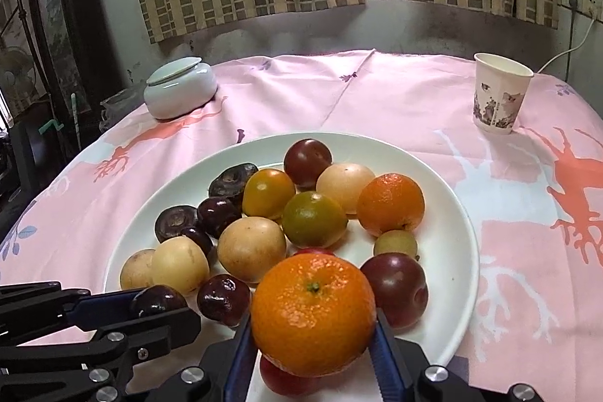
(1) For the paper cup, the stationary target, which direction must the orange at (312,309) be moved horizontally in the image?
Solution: right
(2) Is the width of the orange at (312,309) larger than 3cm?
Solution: yep
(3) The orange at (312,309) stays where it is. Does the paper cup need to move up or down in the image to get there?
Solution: down
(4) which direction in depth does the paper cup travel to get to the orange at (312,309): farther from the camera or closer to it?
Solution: closer
